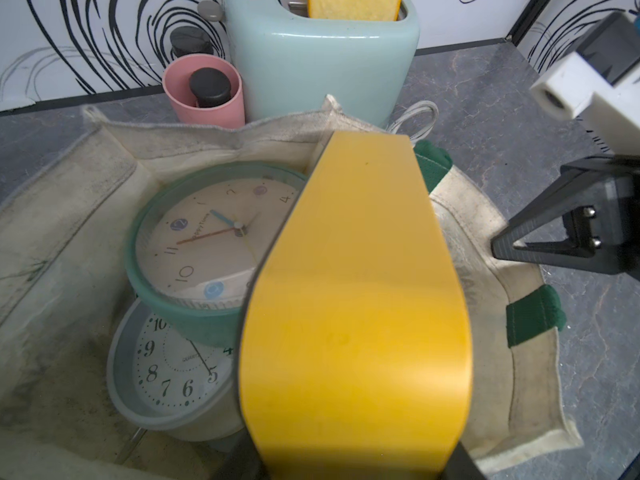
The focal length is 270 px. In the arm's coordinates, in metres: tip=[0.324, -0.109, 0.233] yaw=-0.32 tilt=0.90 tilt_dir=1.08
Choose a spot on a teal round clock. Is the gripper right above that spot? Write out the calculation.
Teal round clock: pixel (204, 231)
Spot straight below the gripper: (349, 394)
Error right in the image ≈ -0.076 m
Error up in the image ≈ 0.077 m
Image right, in the arm's axes = (cos(yaw), sin(yaw)) = (cos(-0.32), sin(-0.32)) = (0.949, -0.315)
Image up, in the arm's axes = (-sin(yaw), cos(yaw)) = (0.315, 0.949)
Move = error right × image right + error up × image up = -0.076 × (0.949, -0.315) + 0.077 × (0.315, 0.949) = (-0.048, 0.097) m
Target = tip + move = (0.324, -0.109) + (-0.048, 0.097) = (0.276, -0.012) m
Length of the move = √((-0.048)² + 0.097²) = 0.108 m
Lined up (within 0.02 m)? 0.108 ≥ 0.02, so no
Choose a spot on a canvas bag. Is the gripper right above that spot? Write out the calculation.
Canvas bag: pixel (49, 289)
Spot straight below the gripper: (349, 394)
Error right in the image ≈ -0.137 m
Error up in the image ≈ 0.041 m
Image right, in the arm's axes = (cos(yaw), sin(yaw)) = (cos(-0.32), sin(-0.32)) = (0.949, -0.315)
Image up, in the arm's axes = (-sin(yaw), cos(yaw)) = (0.315, 0.949)
Move = error right × image right + error up × image up = -0.137 × (0.949, -0.315) + 0.041 × (0.315, 0.949) = (-0.117, 0.082) m
Target = tip + move = (0.324, -0.109) + (-0.117, 0.082) = (0.207, -0.027) m
Length of the move = √((-0.117)² + 0.082²) = 0.143 m
Lined up (within 0.02 m)? 0.143 ≥ 0.02, so no
